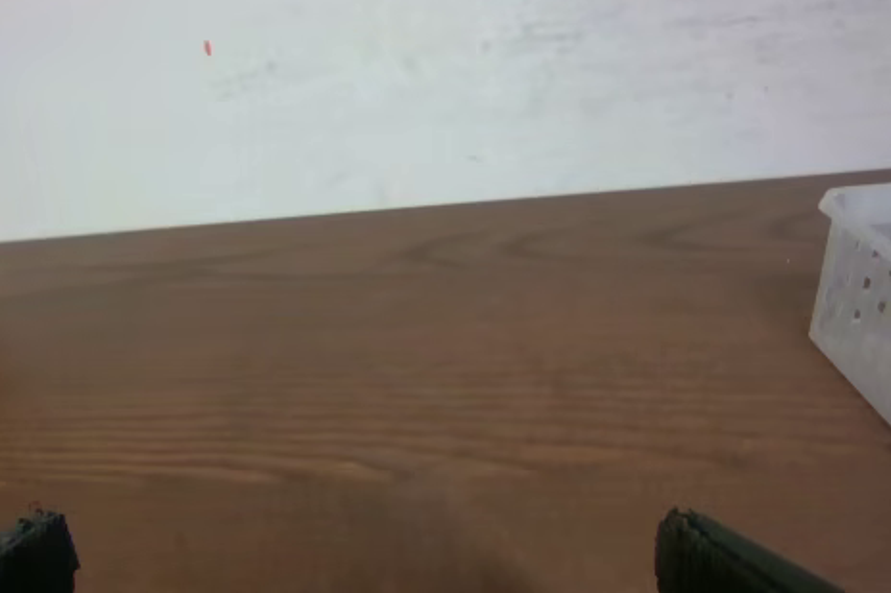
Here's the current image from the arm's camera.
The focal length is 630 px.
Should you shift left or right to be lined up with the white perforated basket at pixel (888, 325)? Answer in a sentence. The answer is right.
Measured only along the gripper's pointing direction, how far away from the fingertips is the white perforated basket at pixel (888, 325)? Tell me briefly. Approx. 195mm.
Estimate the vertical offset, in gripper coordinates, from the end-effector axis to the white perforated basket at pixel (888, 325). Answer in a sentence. Go 58mm down.
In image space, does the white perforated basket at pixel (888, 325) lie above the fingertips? Yes.
